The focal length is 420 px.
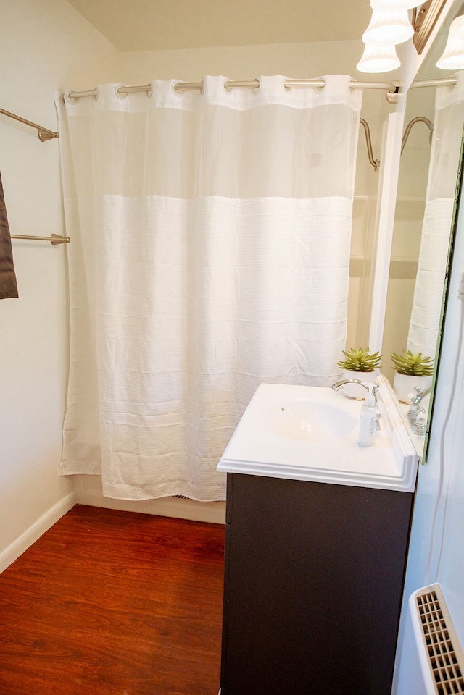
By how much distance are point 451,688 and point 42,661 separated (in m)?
1.40

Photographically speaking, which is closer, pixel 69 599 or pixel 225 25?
pixel 69 599

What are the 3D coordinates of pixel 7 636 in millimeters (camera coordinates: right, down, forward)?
(-791, 1021, 1491)

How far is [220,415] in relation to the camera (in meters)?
2.00

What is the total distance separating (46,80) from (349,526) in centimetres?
212

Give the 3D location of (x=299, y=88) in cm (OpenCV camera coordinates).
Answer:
(28, -107, 175)

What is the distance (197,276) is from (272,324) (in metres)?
0.40

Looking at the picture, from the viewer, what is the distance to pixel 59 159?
1.98 meters

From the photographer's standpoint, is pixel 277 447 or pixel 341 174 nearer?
pixel 277 447

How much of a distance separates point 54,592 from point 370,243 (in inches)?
79.3

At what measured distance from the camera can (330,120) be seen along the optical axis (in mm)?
1746

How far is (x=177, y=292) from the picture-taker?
6.44 ft

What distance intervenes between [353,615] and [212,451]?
1019 mm

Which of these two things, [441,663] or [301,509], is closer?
[441,663]

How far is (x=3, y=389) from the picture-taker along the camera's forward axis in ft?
5.71

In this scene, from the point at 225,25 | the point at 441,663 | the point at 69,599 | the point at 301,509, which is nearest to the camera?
the point at 441,663

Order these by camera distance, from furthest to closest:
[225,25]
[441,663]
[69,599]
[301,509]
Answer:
[225,25] > [69,599] > [301,509] > [441,663]

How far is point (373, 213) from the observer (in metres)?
1.96

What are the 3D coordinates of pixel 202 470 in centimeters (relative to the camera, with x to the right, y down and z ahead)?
(-14, 59, 203)

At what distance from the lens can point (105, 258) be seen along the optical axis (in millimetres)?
1941

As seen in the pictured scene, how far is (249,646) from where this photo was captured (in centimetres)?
115

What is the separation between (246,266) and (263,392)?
60 centimetres

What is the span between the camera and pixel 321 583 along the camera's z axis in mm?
1095
